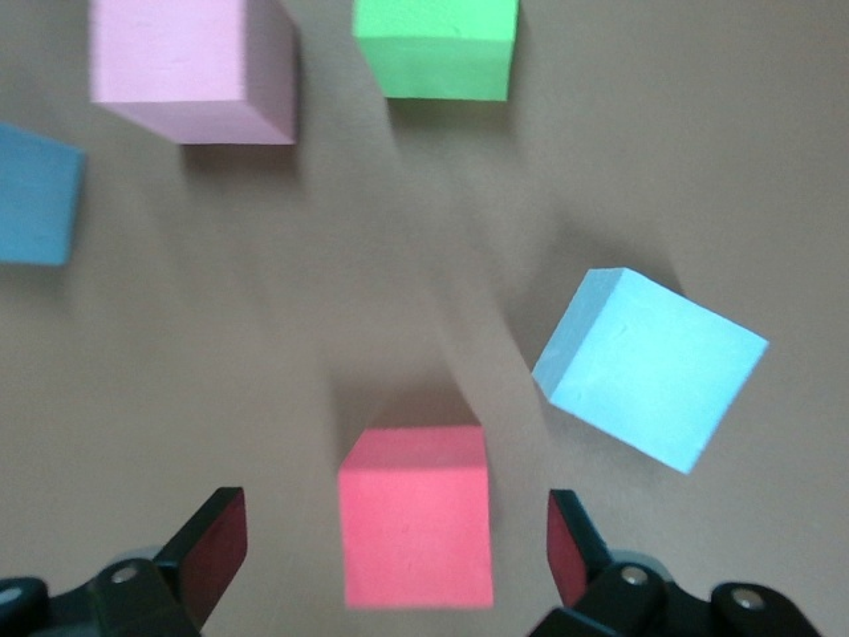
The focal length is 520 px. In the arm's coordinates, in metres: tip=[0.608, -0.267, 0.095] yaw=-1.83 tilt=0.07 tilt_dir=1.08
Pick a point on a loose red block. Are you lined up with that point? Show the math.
Loose red block: pixel (413, 514)
Spot straight below the gripper: (411, 469)
Gap right in the picture ≈ 0.000 m
Gap up in the picture ≈ -0.017 m
Picture right, in the arm's axes = (cos(yaw), sin(yaw)) = (cos(-1.83), sin(-1.83)) = (-0.256, -0.967)
Picture up, in the arm's axes = (-sin(yaw), cos(yaw)) = (0.967, -0.256)
Move = gap right × picture right + gap up × picture up = 0.000 × (-0.256, -0.967) + (-0.017) × (0.967, -0.256) = (-0.016, 0.004) m
Goal = tip + move = (0.608, -0.267) + (-0.016, 0.004) = (0.592, -0.263) m
Length of the move = √((-0.016)² + 0.004²) = 0.016 m
Lined up (within 0.02 m)? 0.016 < 0.02, so yes
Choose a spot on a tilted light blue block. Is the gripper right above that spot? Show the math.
Tilted light blue block: pixel (649, 365)
Spot straight below the gripper: (411, 469)
Gap right in the picture ≈ 0.092 m
Gap up in the picture ≈ 0.043 m
Picture right, in the arm's axes = (cos(yaw), sin(yaw)) = (cos(-1.83), sin(-1.83)) = (-0.256, -0.967)
Picture up, in the arm's axes = (-sin(yaw), cos(yaw)) = (0.967, -0.256)
Move = gap right × picture right + gap up × picture up = 0.092 × (-0.256, -0.967) + 0.043 × (0.967, -0.256) = (0.018, -0.100) m
Goal = tip + move = (0.608, -0.267) + (0.018, -0.100) = (0.626, -0.367) m
Length of the move = √(0.018² + (-0.100)²) = 0.102 m
Lined up (within 0.02 m)? 0.102 ≥ 0.02, so no
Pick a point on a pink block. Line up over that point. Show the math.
Pink block: pixel (194, 65)
Spot straight below the gripper: (411, 469)
Gap right in the picture ≈ -0.082 m
Gap up in the picture ≈ 0.162 m
Picture right, in the arm's axes = (cos(yaw), sin(yaw)) = (cos(-1.83), sin(-1.83)) = (-0.256, -0.967)
Picture up, in the arm's axes = (-sin(yaw), cos(yaw)) = (0.967, -0.256)
Move = gap right × picture right + gap up × picture up = -0.082 × (-0.256, -0.967) + 0.162 × (0.967, -0.256) = (0.178, 0.038) m
Goal = tip + move = (0.608, -0.267) + (0.178, 0.038) = (0.786, -0.229) m
Length of the move = √(0.178² + 0.038²) = 0.182 m
Lined up already (within 0.02 m)? 0.182 ≥ 0.02, so no
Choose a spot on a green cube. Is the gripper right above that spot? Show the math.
Green cube: pixel (435, 47)
Spot straight below the gripper: (411, 469)
Gap right in the picture ≈ 0.013 m
Gap up in the picture ≈ 0.167 m
Picture right, in the arm's axes = (cos(yaw), sin(yaw)) = (cos(-1.83), sin(-1.83)) = (-0.256, -0.967)
Picture up, in the arm's axes = (-sin(yaw), cos(yaw)) = (0.967, -0.256)
Move = gap right × picture right + gap up × picture up = 0.013 × (-0.256, -0.967) + 0.167 × (0.967, -0.256) = (0.158, -0.055) m
Goal = tip + move = (0.608, -0.267) + (0.158, -0.055) = (0.766, -0.322) m
Length of the move = √(0.158² + (-0.055)²) = 0.167 m
Lined up (within 0.02 m)? 0.167 ≥ 0.02, so no
